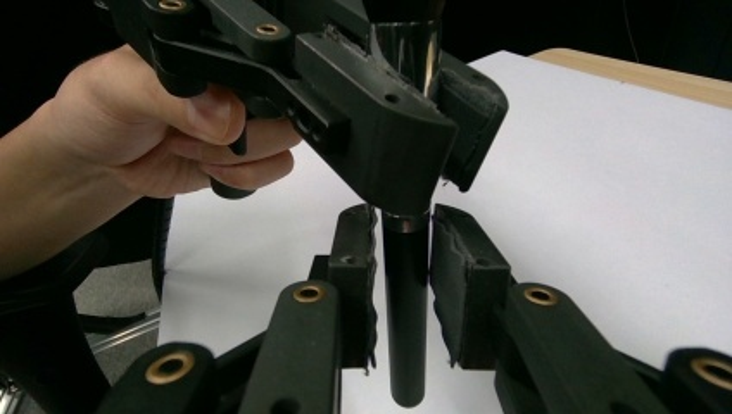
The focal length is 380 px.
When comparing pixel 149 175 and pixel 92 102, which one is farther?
pixel 149 175

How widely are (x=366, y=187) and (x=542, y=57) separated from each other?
22.76 inches

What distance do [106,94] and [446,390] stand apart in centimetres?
20.0

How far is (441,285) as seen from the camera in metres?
0.083

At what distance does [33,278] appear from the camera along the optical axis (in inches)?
11.96

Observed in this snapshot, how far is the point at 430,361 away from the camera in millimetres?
206

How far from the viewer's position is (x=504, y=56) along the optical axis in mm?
539

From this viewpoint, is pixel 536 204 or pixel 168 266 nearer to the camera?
pixel 536 204

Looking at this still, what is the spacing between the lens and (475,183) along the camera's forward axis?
32.3 centimetres

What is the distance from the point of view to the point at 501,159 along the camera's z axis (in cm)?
34.1

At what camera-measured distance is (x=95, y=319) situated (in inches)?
43.66

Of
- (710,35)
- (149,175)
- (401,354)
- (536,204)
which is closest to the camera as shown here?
(401,354)

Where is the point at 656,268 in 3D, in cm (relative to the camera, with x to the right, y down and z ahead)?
(17.2, 3.6, 21.9)

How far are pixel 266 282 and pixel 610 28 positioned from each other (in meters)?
1.339

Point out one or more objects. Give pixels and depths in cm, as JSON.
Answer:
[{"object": "black handle", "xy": [406, 302], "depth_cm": 9.2}]

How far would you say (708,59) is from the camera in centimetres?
104.2

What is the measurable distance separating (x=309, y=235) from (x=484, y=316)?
25.8 cm

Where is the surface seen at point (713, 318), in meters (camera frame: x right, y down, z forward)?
(0.177, 0.057, 0.190)
